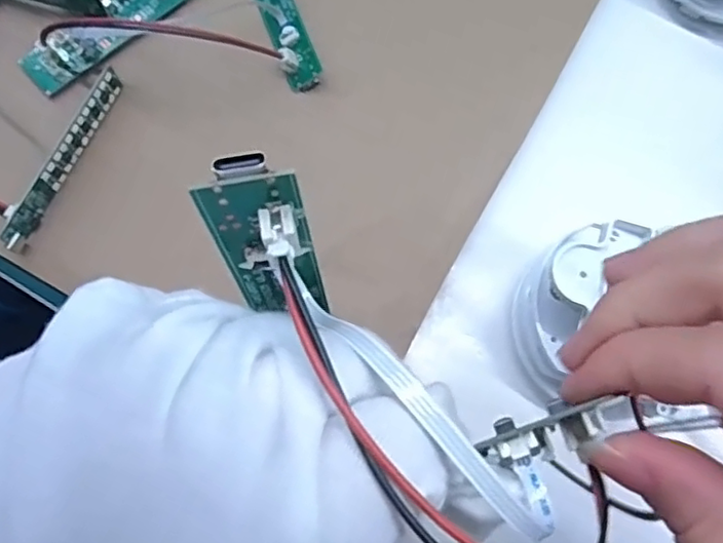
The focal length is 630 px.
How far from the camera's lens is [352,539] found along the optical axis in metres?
0.095

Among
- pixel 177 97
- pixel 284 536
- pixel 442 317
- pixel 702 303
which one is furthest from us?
pixel 177 97

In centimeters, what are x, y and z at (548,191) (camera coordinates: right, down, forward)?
(7.9, -3.4, 26.4)

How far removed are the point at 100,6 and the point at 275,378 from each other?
23.8cm

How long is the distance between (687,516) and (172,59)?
0.264 meters

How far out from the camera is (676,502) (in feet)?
0.394

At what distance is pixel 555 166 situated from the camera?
0.872ft

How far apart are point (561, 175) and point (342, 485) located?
0.204 metres

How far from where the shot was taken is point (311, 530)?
9.1cm

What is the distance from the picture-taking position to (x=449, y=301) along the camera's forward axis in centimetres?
25.8

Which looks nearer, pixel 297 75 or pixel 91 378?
pixel 91 378

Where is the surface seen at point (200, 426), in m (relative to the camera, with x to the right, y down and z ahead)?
(-0.023, 0.023, 0.094)

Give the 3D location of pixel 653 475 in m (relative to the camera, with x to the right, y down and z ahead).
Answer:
(0.056, 0.039, 0.122)

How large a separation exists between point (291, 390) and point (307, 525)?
20mm

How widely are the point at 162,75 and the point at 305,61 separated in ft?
0.218

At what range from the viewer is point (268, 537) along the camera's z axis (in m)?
0.090

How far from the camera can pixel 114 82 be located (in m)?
0.271

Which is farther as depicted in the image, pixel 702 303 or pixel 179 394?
pixel 702 303

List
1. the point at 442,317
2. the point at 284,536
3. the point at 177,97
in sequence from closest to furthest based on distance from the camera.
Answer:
the point at 284,536
the point at 442,317
the point at 177,97

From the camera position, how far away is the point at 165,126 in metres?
0.276

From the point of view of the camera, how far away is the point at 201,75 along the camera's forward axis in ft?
0.940

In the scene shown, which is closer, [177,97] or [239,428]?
[239,428]

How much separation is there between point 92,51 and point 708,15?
0.278 m
